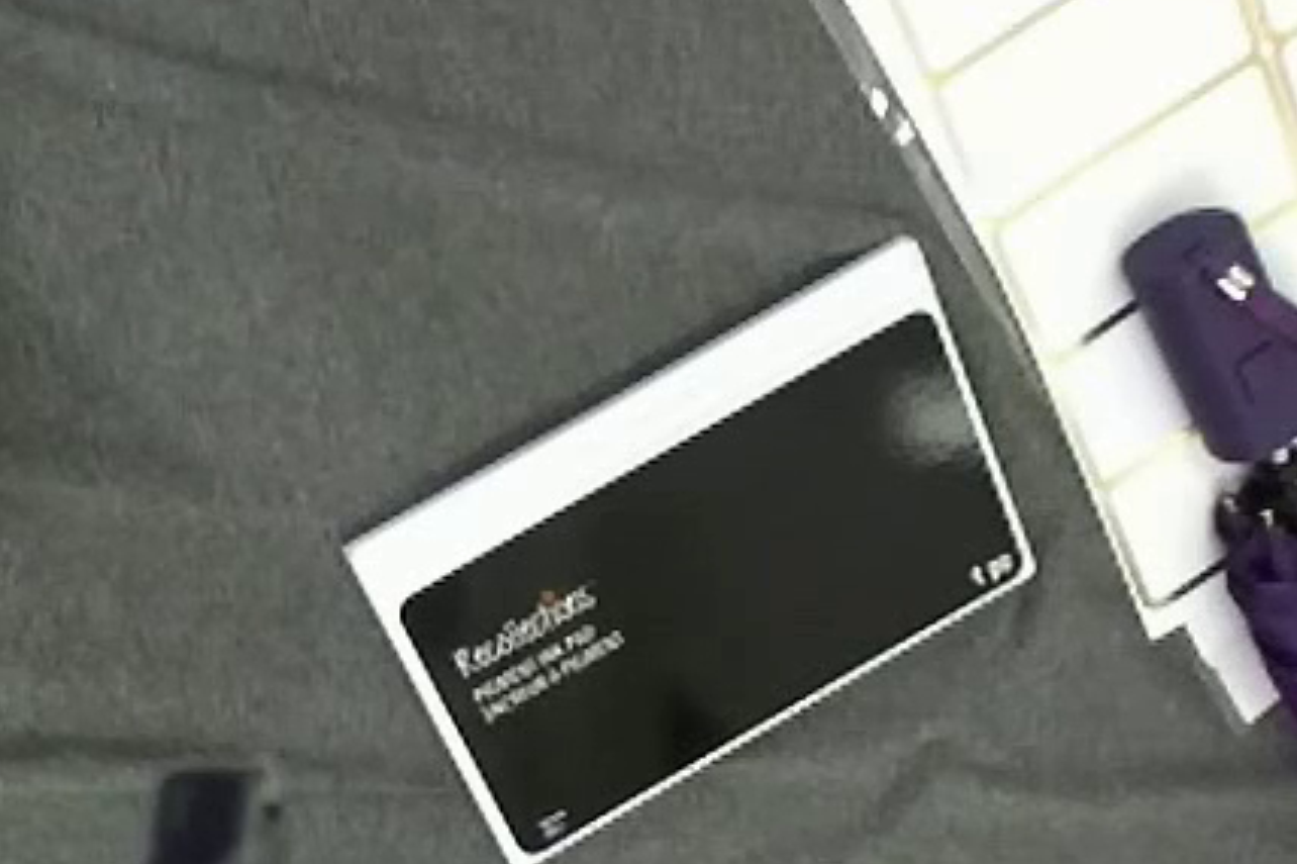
What is the depth value of the ink pad box at (707, 565)? A rough figure will do. Tell me briefly. -> 682 millimetres or so.
Estimate the physical length of the ink pad box at (707, 565) from the picture. A rough figure will do. Tell me briefly. -> It measures roughly 194 millimetres.
